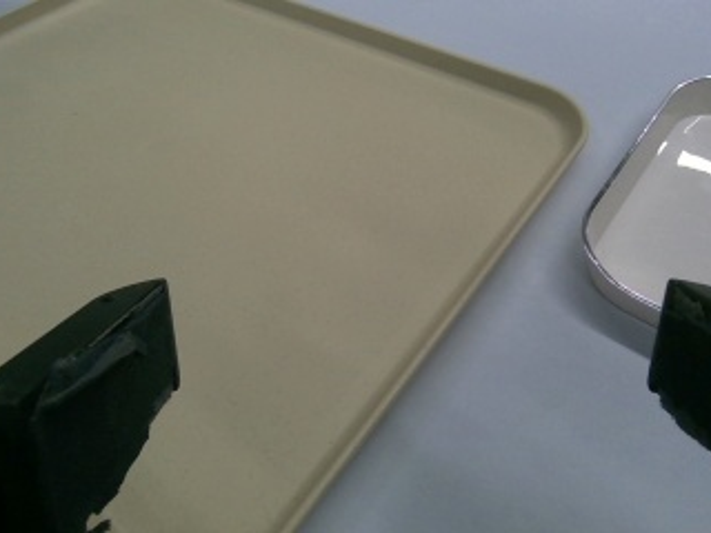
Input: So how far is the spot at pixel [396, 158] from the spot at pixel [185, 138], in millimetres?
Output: About 114 mm.
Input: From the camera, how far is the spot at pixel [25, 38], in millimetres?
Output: 338 mm or so.
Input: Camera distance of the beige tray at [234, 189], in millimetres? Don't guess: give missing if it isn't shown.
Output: The camera is 234 mm from the beige tray at [234, 189].
